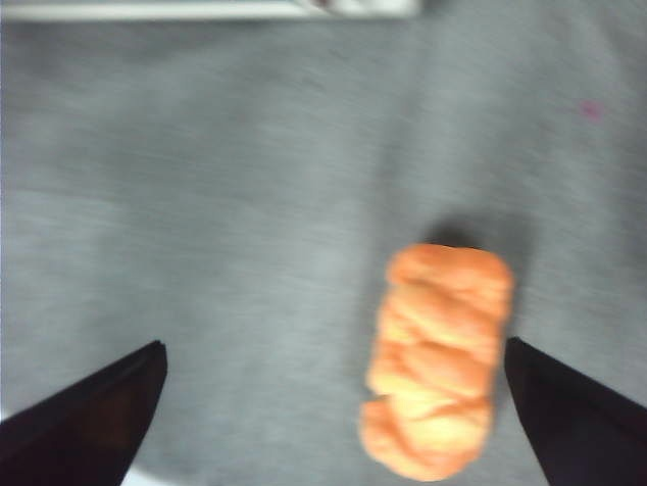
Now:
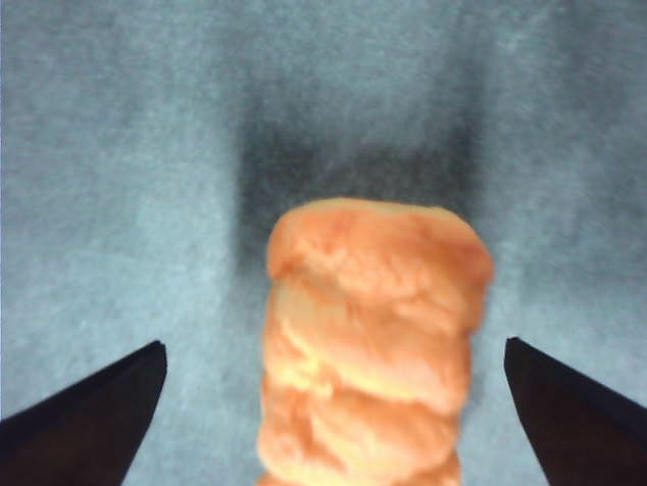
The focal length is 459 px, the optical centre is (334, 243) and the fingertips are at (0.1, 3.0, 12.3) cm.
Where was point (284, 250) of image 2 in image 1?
[399, 266]
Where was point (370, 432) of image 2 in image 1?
[436, 360]
